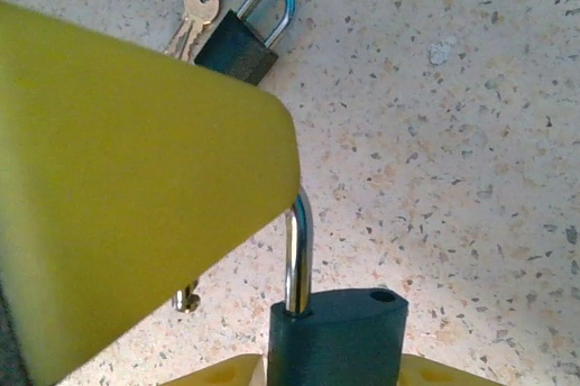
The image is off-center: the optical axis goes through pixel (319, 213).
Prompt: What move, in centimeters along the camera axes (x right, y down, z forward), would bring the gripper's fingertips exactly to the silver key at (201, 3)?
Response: [-5.5, -13.1, 10.7]

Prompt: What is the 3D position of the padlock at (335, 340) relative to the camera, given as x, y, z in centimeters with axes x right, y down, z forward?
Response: [0.3, 2.3, 7.9]

